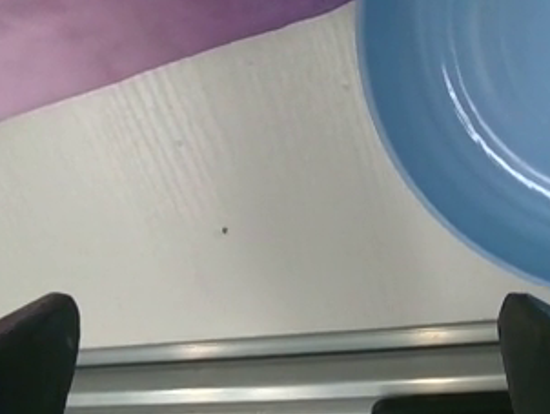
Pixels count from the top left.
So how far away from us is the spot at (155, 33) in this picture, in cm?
About 27.2 centimetres
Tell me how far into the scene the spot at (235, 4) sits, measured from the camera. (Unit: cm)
About 25.8 centimetres
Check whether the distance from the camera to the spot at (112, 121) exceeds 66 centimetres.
No
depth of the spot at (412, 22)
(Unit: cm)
About 23.6 centimetres
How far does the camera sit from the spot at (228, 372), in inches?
About 14.3 inches
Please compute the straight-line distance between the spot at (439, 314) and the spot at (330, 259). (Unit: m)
About 0.053 metres
